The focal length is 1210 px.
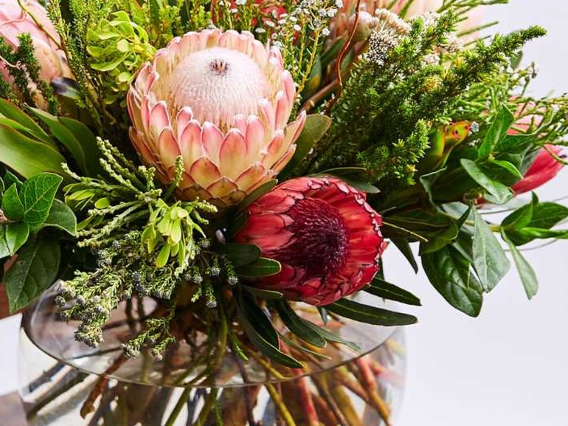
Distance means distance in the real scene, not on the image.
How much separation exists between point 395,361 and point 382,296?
0.43ft

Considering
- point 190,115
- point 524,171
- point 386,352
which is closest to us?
point 190,115

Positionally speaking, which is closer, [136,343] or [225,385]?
[136,343]

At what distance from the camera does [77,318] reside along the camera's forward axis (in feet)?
1.94

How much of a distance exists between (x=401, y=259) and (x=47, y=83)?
0.37m

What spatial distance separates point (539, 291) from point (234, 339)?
0.20m

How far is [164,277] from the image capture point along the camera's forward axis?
1.91ft

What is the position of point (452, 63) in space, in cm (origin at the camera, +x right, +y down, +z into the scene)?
(9, -8, 63)

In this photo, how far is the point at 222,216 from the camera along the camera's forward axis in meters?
0.62

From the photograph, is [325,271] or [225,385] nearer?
[325,271]

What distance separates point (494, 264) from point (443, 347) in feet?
0.57

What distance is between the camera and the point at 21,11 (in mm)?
633

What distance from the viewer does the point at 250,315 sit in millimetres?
640

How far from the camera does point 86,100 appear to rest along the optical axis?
2.03 ft

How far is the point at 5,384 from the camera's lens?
5.08 ft

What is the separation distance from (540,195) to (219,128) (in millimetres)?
323

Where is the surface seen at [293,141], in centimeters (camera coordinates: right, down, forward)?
(0, -4, 59)

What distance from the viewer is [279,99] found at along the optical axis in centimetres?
57

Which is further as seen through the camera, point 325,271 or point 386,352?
point 386,352

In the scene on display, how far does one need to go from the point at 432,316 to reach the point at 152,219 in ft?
0.80

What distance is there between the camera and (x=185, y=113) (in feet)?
1.83

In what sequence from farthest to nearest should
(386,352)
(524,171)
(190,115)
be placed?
(386,352)
(524,171)
(190,115)

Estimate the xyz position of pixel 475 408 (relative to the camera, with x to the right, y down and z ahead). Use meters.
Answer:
(0.12, 0.13, 0.80)
